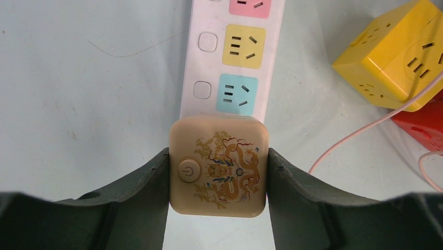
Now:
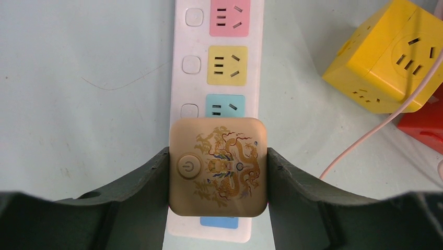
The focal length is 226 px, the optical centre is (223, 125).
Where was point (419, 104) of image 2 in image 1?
[419, 106]
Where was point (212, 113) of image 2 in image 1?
[225, 93]
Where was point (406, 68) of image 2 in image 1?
[414, 71]
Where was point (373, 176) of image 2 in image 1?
[362, 160]
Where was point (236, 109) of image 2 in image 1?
[248, 91]
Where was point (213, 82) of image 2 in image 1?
[228, 62]
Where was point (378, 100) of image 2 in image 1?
[382, 96]
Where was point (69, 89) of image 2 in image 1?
[74, 51]
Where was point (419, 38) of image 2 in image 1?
[433, 43]
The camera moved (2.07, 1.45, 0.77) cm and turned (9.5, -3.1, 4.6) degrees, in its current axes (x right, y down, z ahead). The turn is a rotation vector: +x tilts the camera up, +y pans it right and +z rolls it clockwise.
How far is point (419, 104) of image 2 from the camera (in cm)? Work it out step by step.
In image 1: (419, 106)
Lens distortion: small
With the camera's turn undone = (419, 106) rotated by (-9.5, 3.1, -4.6) degrees = (439, 127)
Shift in y = 127 - 104 = 23 px
Pixels from centre = 127 - 125 = 2 px
Depth = (focal length · move down - pixels from centre · move ahead) / shift = (226 · 1.45 - 2 · 0.77) / 23 = (327.7 - 1.54) / 23 = 326.16 / 23 = 14.2 cm
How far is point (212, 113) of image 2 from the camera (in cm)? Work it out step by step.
In image 1: (225, 93)
Lens distortion: small
With the camera's turn undone = (225, 93) rotated by (-9.5, 3.1, -4.6) degrees = (236, 130)
Shift in x = 236 - 212 = 24 px
Pixels from centre = 236 - 223 = 13 px
Depth = (focal length · move right - pixels from centre · move ahead) / shift = (226 · 2.07 - 13 · 0.77) / 24 = (467.82 - 10.01) / 24 = 457.81 / 24 = 19.1 cm
